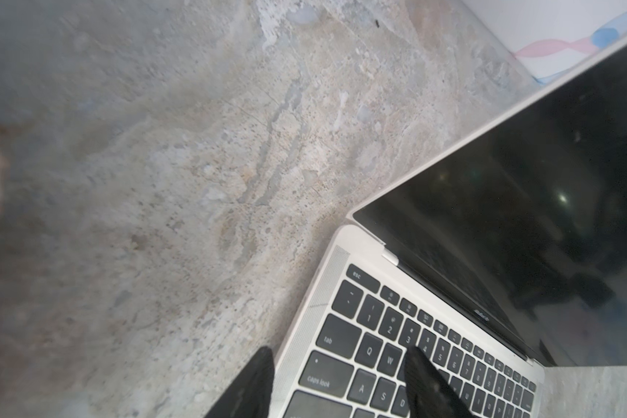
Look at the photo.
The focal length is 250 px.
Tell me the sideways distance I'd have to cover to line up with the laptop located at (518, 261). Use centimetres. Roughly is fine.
Right by 10 cm
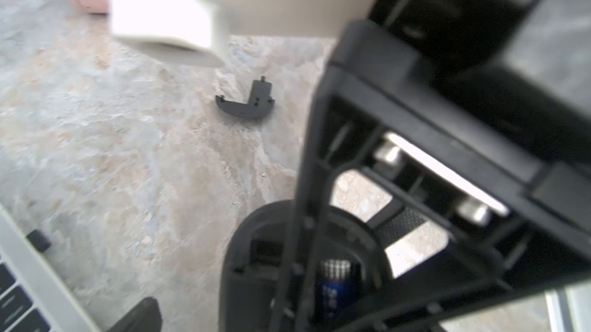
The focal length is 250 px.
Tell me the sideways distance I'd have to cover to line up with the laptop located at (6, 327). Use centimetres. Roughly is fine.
Left by 16 cm
